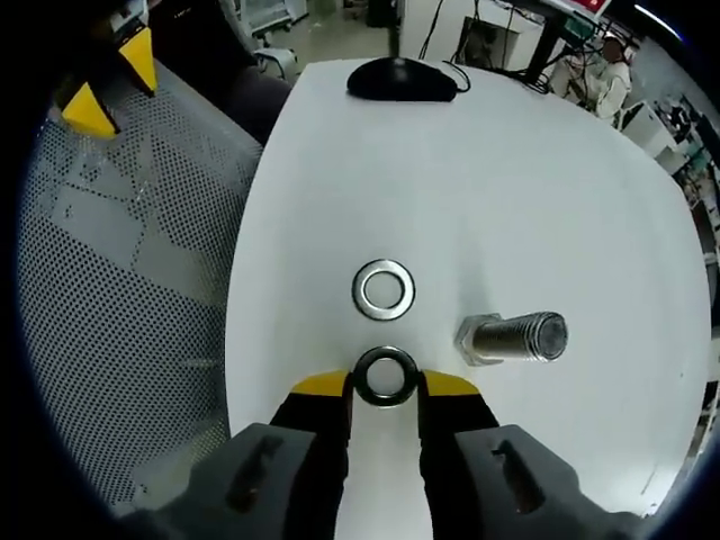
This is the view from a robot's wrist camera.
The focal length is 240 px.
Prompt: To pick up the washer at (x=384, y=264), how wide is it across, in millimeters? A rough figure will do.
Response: 36

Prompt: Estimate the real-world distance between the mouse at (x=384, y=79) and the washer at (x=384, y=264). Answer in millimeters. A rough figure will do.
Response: 178

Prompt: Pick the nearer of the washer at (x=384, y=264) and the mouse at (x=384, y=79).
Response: washer

